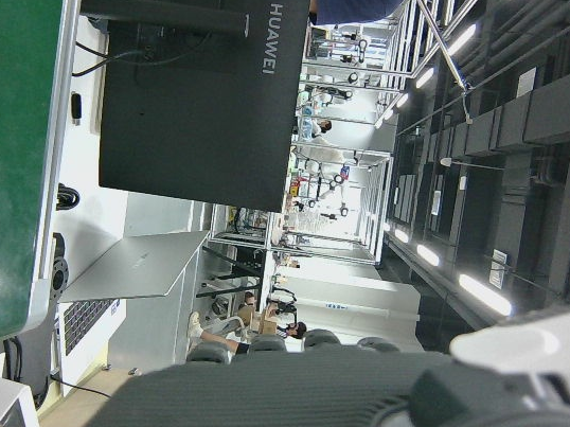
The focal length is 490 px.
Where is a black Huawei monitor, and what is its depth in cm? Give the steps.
Pixel: (207, 77)
Edges: (106, 60), (297, 87)
Apparent span = sqrt((297 - 106)^2 + (87 - 60)^2) = 193 px
Physical span: about 31.4 cm
Distance = focal length * physical span / apparent span = 490 * 31.4 / 193 = 79.7 cm
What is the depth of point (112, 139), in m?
0.832
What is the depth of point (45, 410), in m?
0.884
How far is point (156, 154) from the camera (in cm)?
82.5
